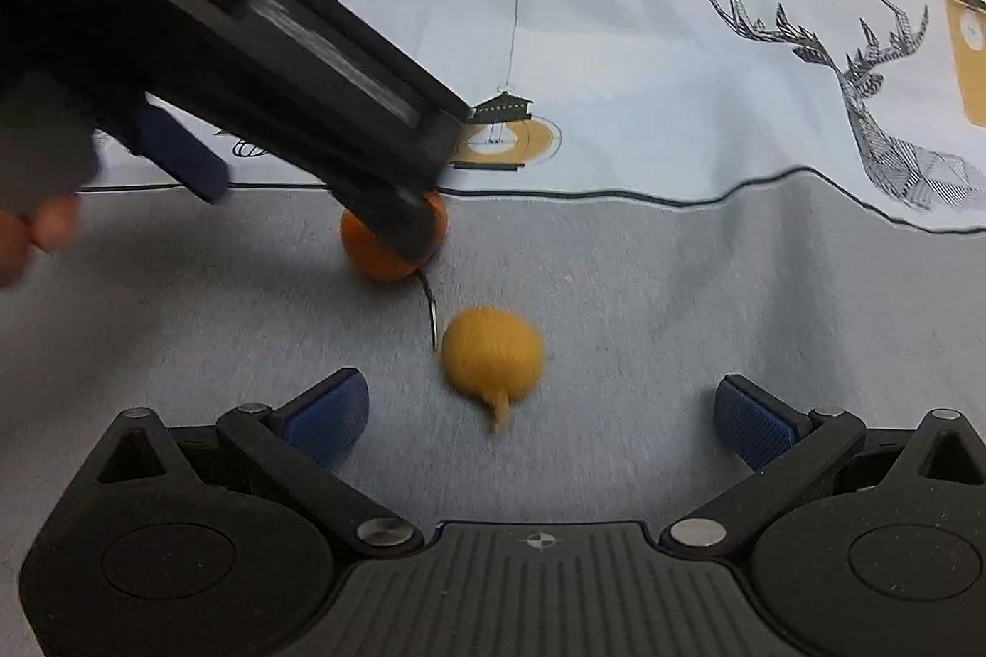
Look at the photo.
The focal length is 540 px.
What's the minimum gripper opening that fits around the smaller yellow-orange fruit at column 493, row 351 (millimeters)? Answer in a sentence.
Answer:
It's about 32 mm across.
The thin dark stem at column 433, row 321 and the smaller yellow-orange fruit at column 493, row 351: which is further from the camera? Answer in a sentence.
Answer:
That's the thin dark stem.
